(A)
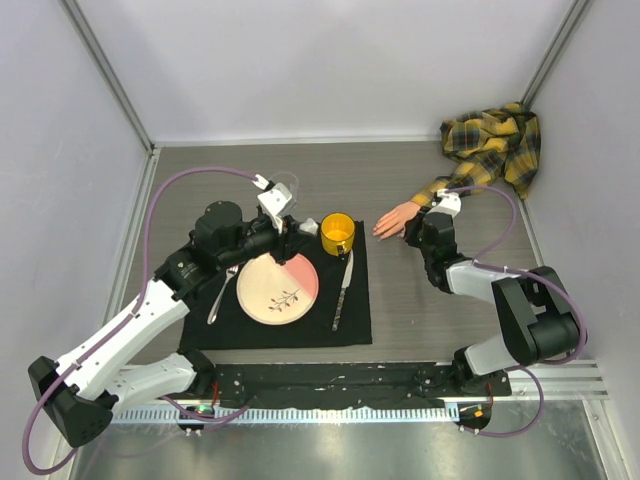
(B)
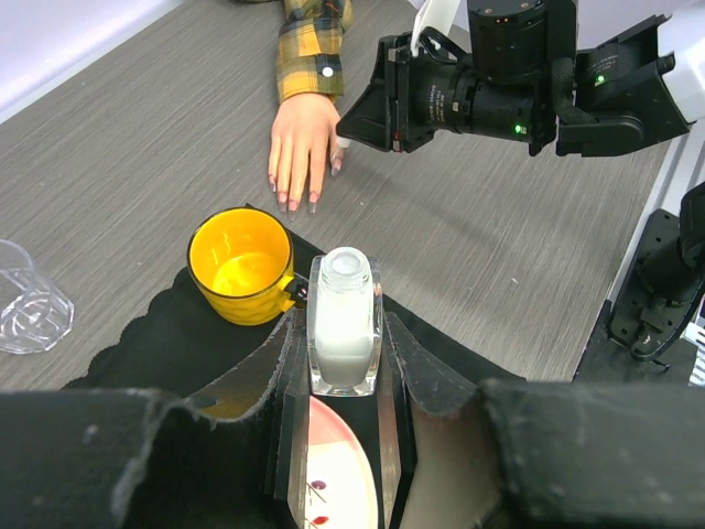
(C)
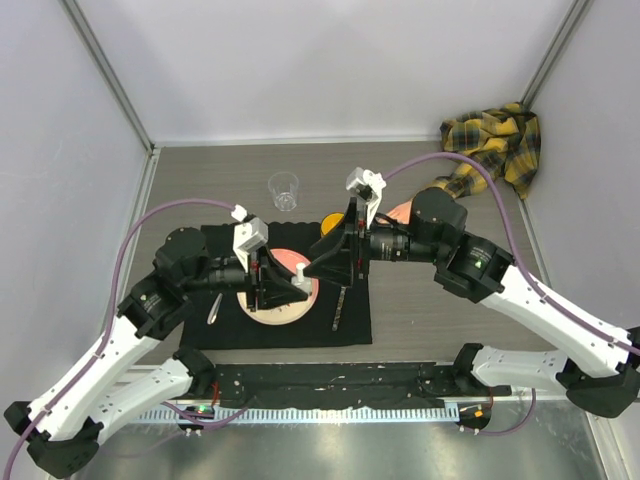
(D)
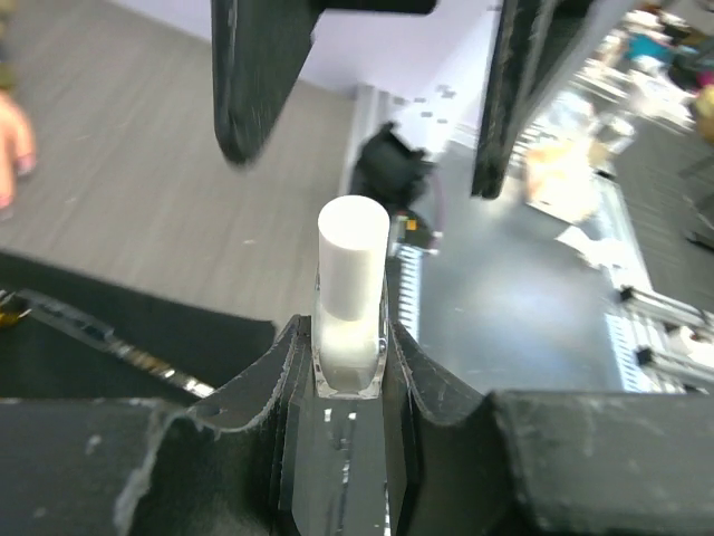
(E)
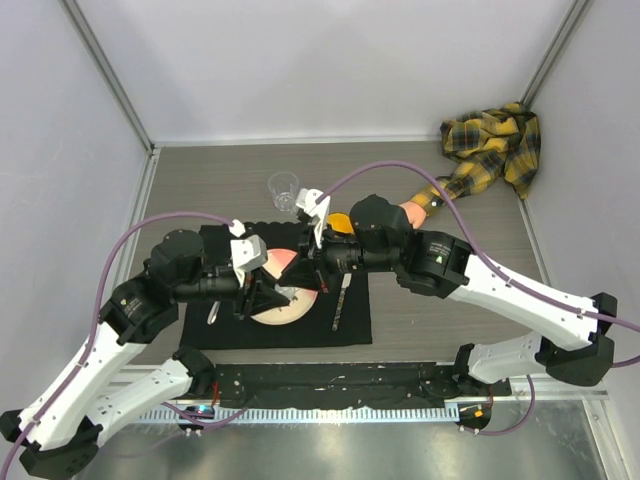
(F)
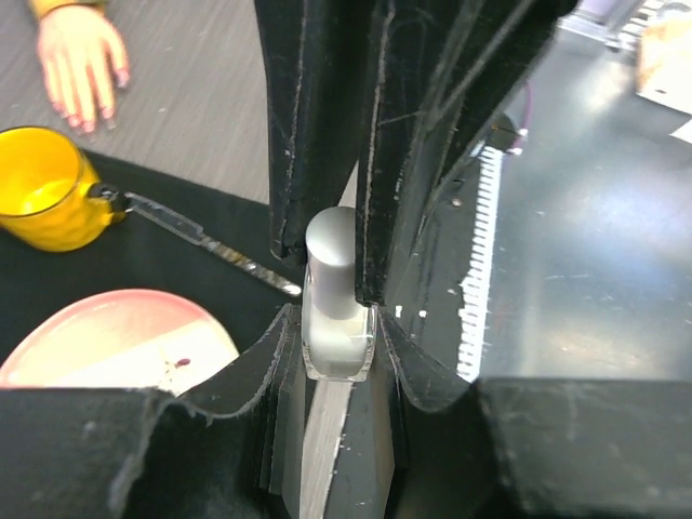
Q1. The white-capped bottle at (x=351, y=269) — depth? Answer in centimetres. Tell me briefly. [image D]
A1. About 9.7 cm.

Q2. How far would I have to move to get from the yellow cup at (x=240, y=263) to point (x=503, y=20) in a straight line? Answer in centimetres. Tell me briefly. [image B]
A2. Just about 31.0 cm.

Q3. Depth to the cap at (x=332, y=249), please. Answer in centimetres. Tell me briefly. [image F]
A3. Depth: 8.9 cm.

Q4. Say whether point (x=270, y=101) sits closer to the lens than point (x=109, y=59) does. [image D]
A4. Yep.

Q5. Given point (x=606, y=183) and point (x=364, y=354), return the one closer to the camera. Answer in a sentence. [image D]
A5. Point (x=364, y=354) is the nearer one.

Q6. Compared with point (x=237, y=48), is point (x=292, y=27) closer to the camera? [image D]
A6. Nope.

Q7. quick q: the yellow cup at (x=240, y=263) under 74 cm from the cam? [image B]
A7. Yep.

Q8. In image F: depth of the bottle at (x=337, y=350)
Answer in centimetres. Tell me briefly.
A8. 11.6 cm.

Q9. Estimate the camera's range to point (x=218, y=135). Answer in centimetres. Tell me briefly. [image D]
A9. Looks like 10.0 cm.

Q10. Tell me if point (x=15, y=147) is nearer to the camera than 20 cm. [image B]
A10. Nope.

